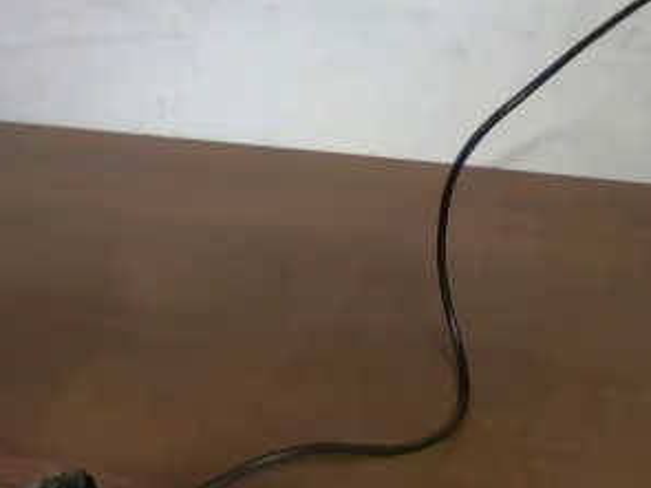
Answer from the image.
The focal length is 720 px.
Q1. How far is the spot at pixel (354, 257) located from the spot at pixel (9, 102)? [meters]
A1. Close to 0.418m.

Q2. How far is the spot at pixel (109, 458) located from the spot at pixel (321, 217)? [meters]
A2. Close to 0.252m.

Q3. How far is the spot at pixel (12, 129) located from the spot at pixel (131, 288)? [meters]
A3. Close to 0.336m.

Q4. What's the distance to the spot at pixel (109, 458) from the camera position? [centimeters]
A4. 34.3cm, roughly.

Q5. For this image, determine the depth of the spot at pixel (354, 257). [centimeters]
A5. The camera is 49.0cm from the spot at pixel (354, 257).

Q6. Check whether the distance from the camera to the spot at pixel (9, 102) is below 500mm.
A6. no

